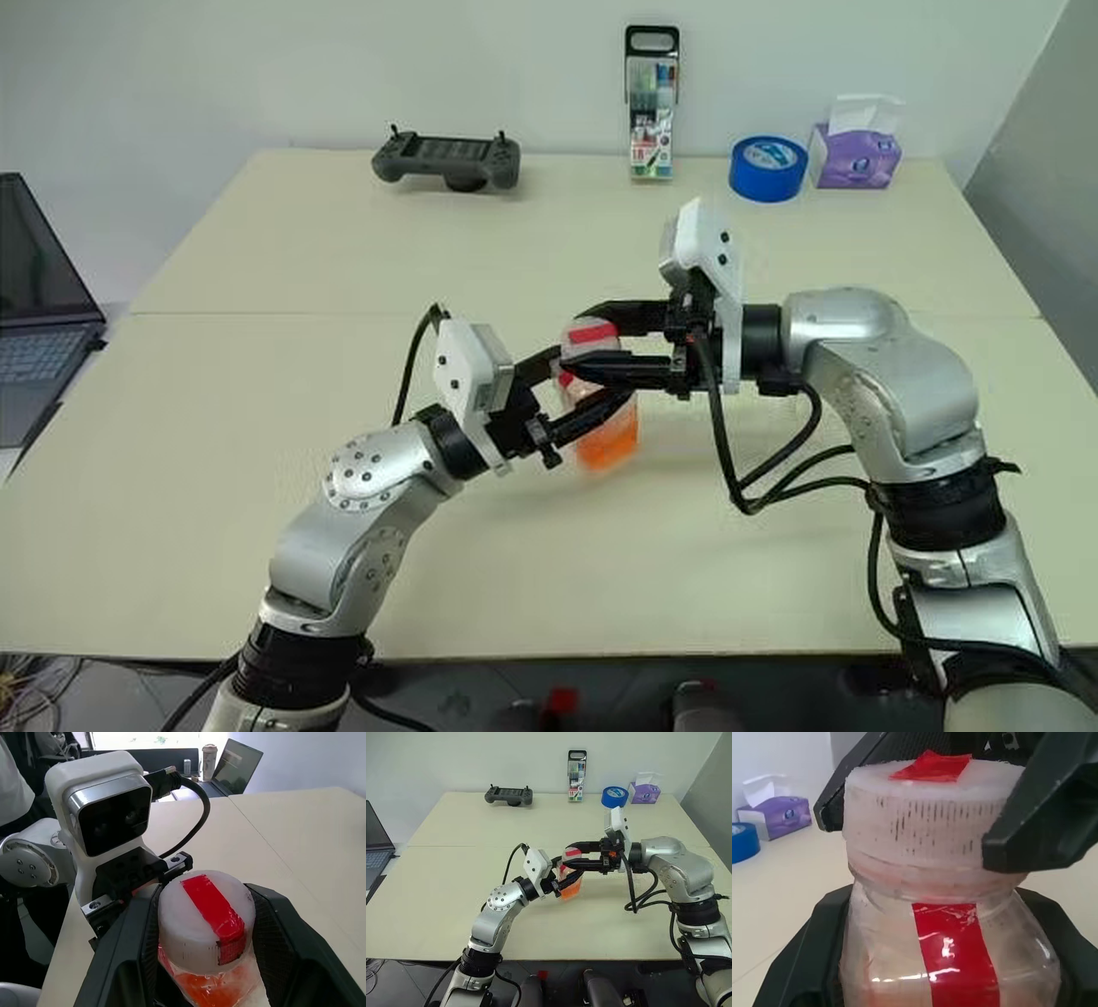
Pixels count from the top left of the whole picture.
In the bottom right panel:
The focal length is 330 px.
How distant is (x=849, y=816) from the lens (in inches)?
2.44

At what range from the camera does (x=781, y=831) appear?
642 mm

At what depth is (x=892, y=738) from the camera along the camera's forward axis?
3.54 inches

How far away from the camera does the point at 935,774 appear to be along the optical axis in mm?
63

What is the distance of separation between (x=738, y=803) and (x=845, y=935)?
2.232ft

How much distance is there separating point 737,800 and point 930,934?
2.275ft

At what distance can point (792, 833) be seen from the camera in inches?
26.11

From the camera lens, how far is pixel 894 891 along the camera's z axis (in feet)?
0.204

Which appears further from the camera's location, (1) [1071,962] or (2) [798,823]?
(2) [798,823]

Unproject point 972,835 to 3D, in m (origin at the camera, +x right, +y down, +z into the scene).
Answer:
(0.010, -0.006, 0.058)

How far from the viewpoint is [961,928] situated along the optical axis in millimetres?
61

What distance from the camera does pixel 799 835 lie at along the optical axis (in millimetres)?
646

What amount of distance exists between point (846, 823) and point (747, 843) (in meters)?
0.560

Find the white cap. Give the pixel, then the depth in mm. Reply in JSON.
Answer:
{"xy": [926, 822], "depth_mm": 56}

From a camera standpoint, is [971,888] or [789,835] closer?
[971,888]

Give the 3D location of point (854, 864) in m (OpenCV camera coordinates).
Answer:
(-0.012, -0.001, 0.065)

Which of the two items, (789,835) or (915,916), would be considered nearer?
(915,916)

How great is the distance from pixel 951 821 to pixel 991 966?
26 mm
